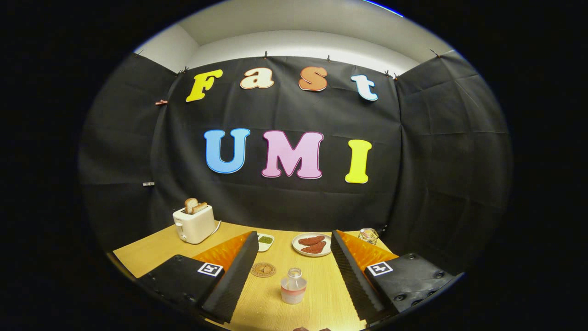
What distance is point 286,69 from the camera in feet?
2.694

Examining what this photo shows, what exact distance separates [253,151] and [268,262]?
653mm

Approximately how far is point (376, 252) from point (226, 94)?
3.673 ft

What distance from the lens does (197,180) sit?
2.647 feet

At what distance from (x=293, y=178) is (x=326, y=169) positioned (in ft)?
0.648

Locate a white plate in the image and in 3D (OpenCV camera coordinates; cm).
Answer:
(298, 245), at (0.4, 37.5, 59.0)

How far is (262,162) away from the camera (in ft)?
2.709

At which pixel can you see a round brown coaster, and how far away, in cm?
(263,270), 38.4 cm

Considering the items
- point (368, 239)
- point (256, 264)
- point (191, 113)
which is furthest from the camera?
point (191, 113)

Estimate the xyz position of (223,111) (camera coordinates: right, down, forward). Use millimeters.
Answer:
(-473, -441, 810)

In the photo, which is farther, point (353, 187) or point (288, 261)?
point (353, 187)

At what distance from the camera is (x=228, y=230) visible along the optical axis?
27.02 inches

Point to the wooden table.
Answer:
(152, 250)

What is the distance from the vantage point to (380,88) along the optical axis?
855 millimetres

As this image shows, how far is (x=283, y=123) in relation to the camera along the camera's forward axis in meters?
0.829

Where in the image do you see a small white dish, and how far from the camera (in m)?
[265,239], 0.618 m

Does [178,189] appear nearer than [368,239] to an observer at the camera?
No

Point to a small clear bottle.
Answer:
[293,285]

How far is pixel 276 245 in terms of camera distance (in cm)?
58.6

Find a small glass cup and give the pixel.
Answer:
(368, 236)

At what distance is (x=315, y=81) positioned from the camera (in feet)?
2.741

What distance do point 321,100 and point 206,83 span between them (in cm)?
88.4

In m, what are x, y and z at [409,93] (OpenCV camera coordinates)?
(0.837, -0.667, 0.731)
